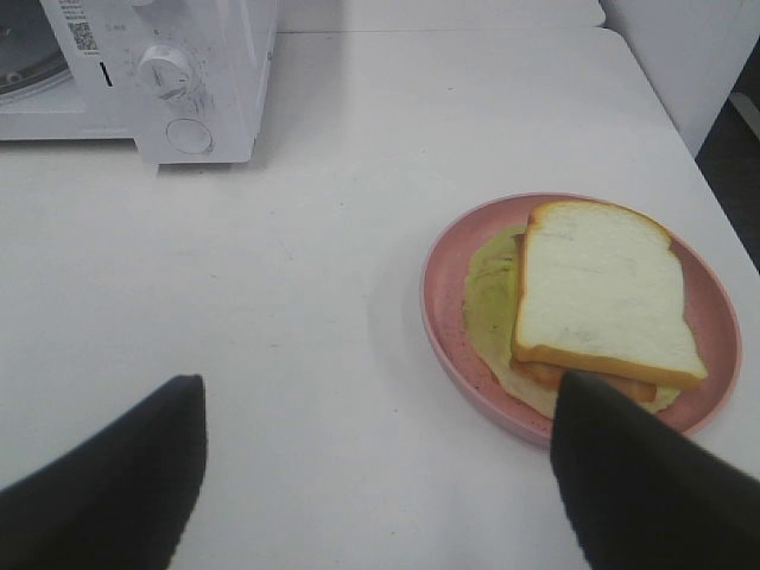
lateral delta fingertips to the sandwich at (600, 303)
Right 14.4 centimeters
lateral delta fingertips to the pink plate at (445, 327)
Right 5.3 centimeters
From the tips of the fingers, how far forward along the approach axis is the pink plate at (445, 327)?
27.5 centimeters
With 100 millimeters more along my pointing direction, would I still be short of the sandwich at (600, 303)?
Yes
